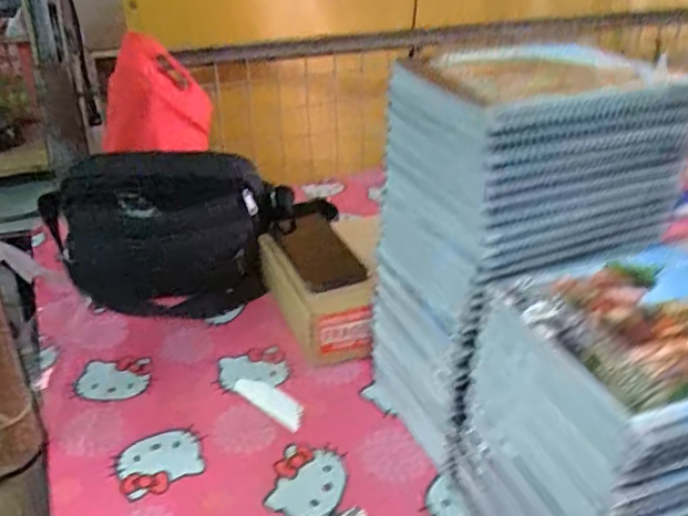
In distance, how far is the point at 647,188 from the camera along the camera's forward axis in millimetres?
518

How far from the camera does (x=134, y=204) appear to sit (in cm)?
82.5

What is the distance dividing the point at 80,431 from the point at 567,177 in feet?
1.70

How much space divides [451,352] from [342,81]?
33.19 inches

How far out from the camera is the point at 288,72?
1168 mm

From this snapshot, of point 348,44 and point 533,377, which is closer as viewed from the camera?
point 533,377

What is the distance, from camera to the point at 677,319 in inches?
16.41

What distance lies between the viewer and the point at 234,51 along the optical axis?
1123 mm

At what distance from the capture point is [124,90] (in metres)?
1.02

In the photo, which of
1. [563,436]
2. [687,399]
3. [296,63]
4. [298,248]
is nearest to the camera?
[687,399]

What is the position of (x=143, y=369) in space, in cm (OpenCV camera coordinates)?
(-23.0, 12.8, 73.6)

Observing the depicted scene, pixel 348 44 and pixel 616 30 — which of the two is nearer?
pixel 348 44

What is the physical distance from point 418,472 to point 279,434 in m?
0.14

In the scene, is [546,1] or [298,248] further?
[546,1]

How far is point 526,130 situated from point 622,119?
0.283ft

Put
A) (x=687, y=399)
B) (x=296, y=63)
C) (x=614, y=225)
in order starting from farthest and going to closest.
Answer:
(x=296, y=63)
(x=614, y=225)
(x=687, y=399)

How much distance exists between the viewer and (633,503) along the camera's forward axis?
371mm

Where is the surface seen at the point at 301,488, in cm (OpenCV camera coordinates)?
(-3.9, 21.1, 58.8)

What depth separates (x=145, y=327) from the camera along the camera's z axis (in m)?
0.81

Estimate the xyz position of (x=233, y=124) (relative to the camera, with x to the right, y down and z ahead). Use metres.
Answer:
(-0.212, -0.255, 1.225)

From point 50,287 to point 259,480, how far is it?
418 millimetres

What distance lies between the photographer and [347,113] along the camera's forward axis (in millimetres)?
1315

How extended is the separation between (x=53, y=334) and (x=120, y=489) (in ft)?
0.90
